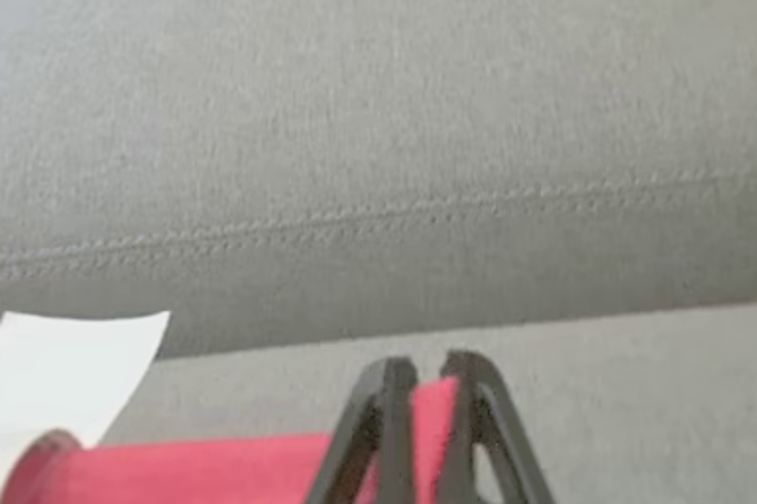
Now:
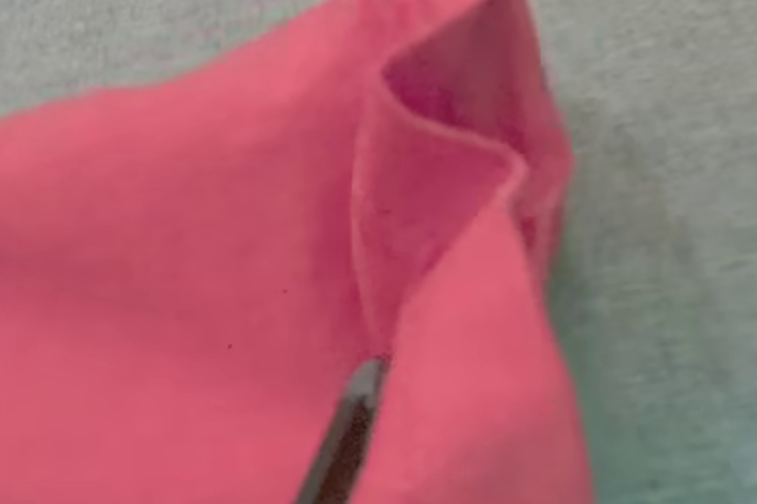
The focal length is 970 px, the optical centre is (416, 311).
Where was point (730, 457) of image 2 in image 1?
out of view
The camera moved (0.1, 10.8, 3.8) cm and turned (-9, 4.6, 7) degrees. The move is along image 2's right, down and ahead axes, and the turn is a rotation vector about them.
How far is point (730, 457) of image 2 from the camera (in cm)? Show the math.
Same point in image 1: out of view, so can't triangulate
Depth by eye ~ 10.2 cm
